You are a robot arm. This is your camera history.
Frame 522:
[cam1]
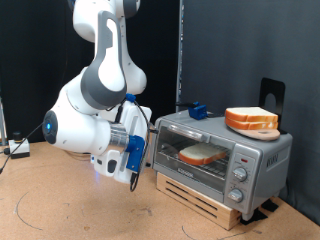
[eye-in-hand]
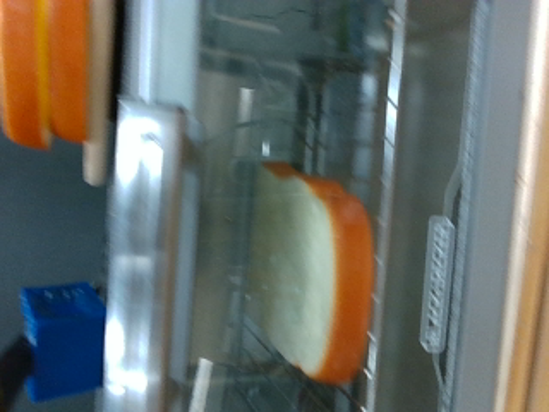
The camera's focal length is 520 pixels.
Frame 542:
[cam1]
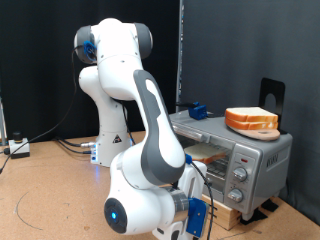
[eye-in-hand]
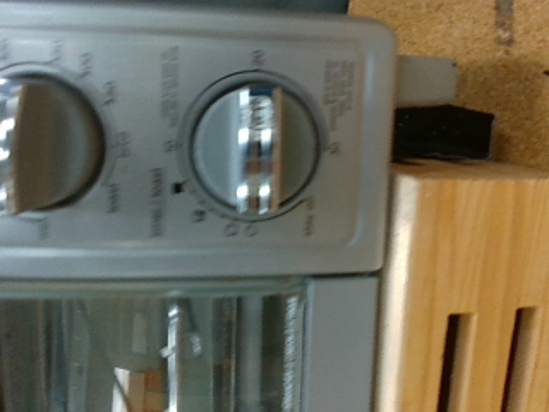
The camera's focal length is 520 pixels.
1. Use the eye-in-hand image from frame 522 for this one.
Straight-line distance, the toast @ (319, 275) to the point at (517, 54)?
About 14.4cm, straight-line.
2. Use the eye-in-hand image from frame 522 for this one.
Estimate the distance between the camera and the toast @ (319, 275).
Close to 26.0cm.
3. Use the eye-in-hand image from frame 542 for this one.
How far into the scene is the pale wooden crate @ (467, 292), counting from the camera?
That's 17.0cm.
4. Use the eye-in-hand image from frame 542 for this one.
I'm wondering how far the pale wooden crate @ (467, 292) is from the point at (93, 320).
Around 12.0cm.
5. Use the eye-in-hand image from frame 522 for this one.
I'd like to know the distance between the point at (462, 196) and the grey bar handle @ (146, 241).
About 16.0cm apart.
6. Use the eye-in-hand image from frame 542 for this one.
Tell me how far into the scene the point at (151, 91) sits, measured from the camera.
It's 14.8cm away.
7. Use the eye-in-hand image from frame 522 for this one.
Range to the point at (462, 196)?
Around 26.4cm.
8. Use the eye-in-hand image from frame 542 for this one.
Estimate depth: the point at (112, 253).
It's 15.5cm away.
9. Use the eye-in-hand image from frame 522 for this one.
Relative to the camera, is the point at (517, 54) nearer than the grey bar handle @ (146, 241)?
No.
